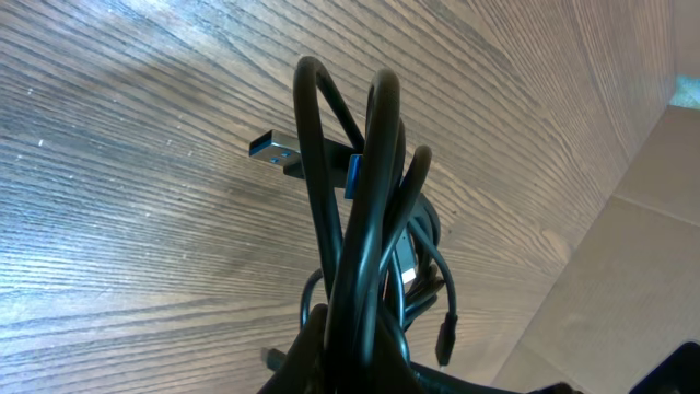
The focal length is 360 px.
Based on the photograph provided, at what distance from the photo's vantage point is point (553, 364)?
2.519 ft

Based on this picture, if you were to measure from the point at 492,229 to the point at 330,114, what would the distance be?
13.06 inches

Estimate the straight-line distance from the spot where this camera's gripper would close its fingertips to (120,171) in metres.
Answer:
0.157

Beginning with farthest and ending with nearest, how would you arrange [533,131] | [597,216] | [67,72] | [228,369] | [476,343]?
[597,216] → [476,343] → [533,131] → [228,369] → [67,72]

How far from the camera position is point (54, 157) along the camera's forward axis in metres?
0.166

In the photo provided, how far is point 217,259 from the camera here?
24.4 cm

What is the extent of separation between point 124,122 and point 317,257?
17.6 centimetres

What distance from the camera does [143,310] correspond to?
0.227m

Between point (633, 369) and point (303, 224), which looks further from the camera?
point (633, 369)

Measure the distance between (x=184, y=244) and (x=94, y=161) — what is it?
72mm

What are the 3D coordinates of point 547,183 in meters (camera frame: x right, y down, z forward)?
(0.293, -0.021, 0.529)

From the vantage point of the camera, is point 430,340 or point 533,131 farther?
point 430,340

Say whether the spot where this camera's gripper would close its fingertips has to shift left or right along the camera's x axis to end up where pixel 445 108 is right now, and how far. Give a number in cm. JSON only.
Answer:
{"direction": "right", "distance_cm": 8.6}

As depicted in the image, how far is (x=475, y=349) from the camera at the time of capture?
2.161 feet

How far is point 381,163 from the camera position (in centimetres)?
7.8

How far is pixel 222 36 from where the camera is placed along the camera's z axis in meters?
0.187

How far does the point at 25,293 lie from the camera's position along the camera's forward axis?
0.183 meters

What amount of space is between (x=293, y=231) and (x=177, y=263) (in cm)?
8.3

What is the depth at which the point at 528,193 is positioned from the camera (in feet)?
1.653

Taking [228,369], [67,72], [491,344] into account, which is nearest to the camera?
[67,72]

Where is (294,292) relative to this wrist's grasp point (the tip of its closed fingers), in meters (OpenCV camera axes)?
(-0.047, 0.048, 0.208)

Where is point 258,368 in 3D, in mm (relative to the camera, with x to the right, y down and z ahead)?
(-83, 153, 318)

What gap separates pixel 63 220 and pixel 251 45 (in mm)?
134

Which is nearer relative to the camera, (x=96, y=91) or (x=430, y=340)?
(x=96, y=91)

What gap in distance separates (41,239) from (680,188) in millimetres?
962

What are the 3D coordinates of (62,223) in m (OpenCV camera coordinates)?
(-0.147, 0.013, 0.180)

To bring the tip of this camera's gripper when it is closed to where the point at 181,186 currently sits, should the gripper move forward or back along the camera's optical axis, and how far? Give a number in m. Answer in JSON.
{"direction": "forward", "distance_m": 0.113}
